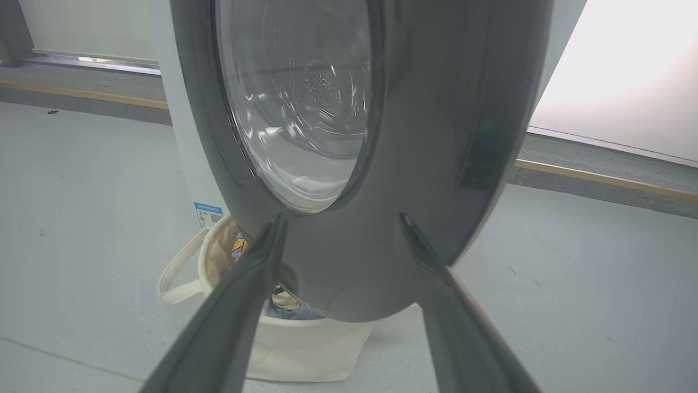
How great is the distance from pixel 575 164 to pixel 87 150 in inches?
79.25

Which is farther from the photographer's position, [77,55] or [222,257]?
[77,55]

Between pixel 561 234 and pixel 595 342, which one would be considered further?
pixel 561 234

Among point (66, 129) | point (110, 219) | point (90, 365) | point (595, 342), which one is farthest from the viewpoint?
point (66, 129)

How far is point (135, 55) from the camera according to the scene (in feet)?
4.252

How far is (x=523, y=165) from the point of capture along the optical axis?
112.7 cm

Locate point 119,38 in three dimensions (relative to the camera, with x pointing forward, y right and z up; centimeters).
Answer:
(125.7, -109.5, 74.2)

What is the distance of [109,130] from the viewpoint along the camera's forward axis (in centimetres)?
119.1

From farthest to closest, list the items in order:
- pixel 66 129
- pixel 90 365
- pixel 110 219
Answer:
pixel 66 129, pixel 110 219, pixel 90 365

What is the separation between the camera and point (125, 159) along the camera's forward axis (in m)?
1.000

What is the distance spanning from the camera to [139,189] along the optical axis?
2.843 feet

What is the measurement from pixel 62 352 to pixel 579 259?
1305 millimetres

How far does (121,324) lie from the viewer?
513mm

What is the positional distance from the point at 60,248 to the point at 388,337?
813 millimetres

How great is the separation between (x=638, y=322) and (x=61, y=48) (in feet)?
8.461

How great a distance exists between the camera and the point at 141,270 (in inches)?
24.39

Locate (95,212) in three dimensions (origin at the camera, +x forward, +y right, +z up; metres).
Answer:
(0.754, -0.717, -0.063)

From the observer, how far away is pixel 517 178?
1.172 m

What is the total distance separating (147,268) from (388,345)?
57.1cm

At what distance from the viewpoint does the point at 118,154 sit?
1027mm

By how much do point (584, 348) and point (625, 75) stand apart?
1.264 meters

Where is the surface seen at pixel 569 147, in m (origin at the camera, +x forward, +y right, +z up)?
(1.282, 1.096, 0.214)
